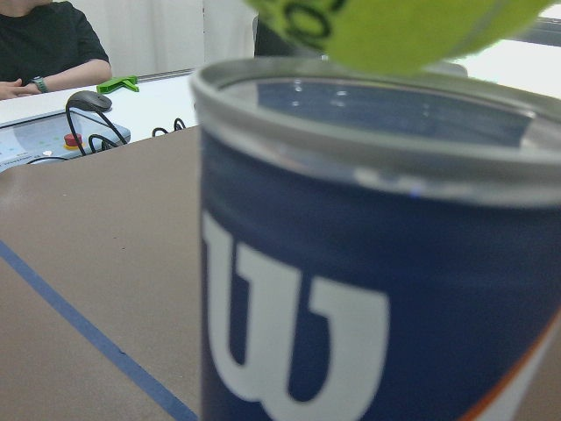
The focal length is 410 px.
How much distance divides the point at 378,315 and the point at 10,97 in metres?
1.348

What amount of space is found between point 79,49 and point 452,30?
151.2 cm

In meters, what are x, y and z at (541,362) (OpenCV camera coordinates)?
(0.182, 0.105, 0.282)

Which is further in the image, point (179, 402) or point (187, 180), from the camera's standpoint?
point (187, 180)

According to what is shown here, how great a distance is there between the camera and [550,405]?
26.3 cm

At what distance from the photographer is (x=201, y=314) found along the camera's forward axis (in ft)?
0.985

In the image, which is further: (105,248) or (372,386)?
(105,248)

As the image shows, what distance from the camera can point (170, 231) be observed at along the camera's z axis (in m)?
0.403

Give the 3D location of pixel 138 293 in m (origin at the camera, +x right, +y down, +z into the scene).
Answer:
(-0.114, 0.065, 0.326)

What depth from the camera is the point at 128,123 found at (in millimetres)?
954

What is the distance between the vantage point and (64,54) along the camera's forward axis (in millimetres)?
1327

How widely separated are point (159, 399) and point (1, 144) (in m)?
0.692

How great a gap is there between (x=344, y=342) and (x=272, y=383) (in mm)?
30

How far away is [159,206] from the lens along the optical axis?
44.3cm

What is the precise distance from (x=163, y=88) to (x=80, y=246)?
97.4 centimetres

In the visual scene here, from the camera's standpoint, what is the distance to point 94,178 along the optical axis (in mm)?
487

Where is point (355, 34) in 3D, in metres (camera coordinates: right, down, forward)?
(0.024, -0.058, 0.132)

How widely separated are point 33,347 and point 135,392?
83mm

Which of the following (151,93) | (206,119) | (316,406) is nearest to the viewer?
(316,406)

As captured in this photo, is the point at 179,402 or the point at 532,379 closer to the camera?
the point at 179,402

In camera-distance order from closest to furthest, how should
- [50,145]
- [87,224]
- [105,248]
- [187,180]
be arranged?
[105,248] → [87,224] → [187,180] → [50,145]

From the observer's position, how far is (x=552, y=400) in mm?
266

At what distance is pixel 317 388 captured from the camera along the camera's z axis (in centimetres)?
13.7
